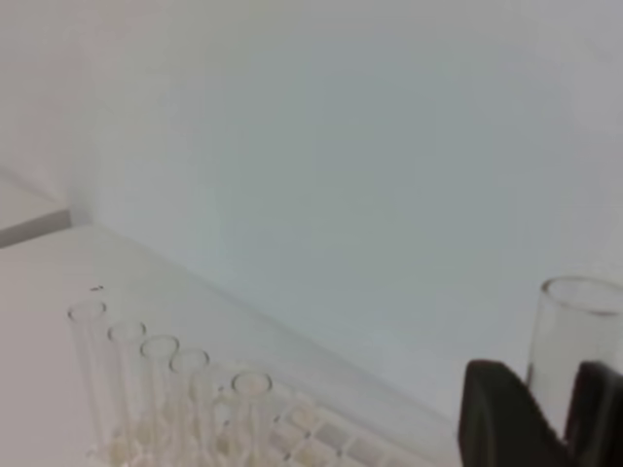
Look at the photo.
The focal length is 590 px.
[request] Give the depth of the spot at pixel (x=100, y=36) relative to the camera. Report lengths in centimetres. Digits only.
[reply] 55.7
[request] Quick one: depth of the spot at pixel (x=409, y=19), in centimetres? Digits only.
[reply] 33.8
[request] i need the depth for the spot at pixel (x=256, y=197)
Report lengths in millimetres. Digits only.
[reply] 483
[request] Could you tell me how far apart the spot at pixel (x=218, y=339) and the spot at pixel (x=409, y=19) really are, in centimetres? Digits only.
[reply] 28.8
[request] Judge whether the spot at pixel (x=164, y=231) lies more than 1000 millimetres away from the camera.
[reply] No
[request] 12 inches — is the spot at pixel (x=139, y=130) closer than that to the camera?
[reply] No
